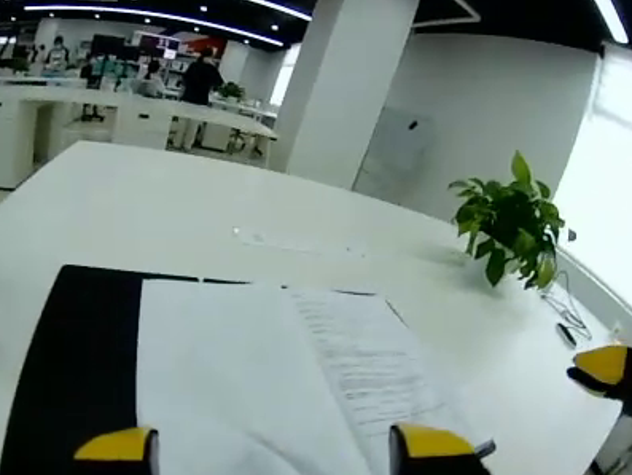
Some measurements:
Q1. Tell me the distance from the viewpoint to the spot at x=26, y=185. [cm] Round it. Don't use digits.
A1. Forty-eight centimetres.

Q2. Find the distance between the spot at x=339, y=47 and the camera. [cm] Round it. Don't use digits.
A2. Two hundred fifty-five centimetres.

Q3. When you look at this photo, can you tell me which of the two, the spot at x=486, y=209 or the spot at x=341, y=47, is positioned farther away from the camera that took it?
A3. The spot at x=341, y=47.

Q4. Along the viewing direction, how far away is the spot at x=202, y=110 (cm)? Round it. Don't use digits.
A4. Two hundred sixty-one centimetres.

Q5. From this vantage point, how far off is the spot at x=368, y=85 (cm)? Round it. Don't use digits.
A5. Two hundred eighty-two centimetres.

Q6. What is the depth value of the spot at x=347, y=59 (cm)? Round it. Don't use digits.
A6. Two hundred sixty-three centimetres.

